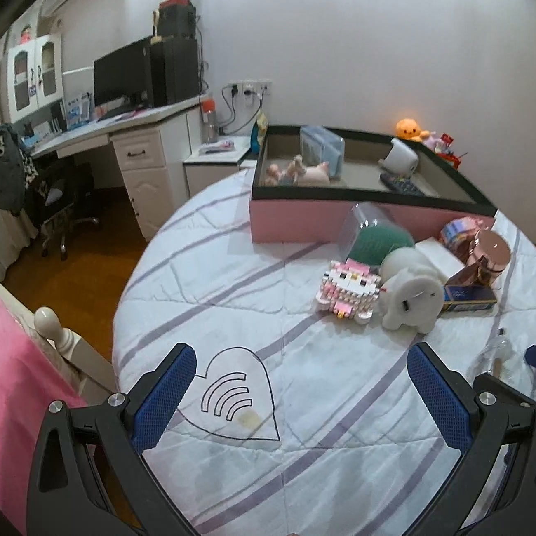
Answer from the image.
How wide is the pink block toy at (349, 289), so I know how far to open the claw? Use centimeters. I'd estimate 4.2 cm.
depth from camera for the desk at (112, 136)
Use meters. I'd say 0.817 m.
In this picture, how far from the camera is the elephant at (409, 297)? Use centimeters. Maybe 16.1 cm.
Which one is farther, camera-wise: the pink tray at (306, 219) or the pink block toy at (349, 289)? That would be the pink tray.
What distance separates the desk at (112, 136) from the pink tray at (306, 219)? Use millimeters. Roughly 1202 mm.
